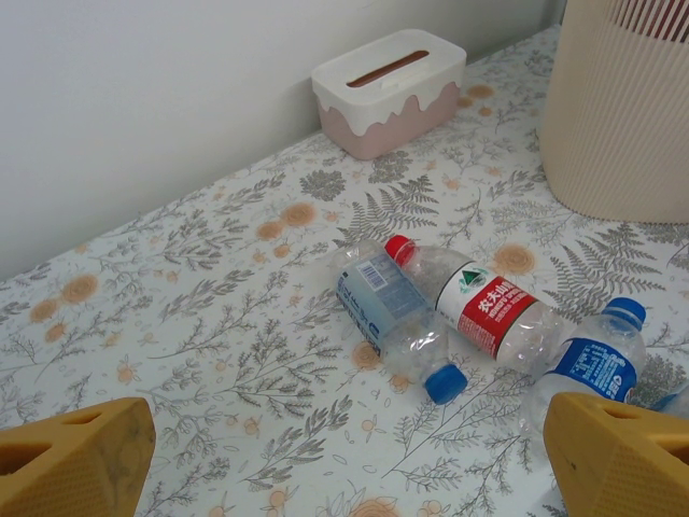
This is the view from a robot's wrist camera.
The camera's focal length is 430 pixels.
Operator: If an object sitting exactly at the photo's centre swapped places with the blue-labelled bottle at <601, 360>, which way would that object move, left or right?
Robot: right
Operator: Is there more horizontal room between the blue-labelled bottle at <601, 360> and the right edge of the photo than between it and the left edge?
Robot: no
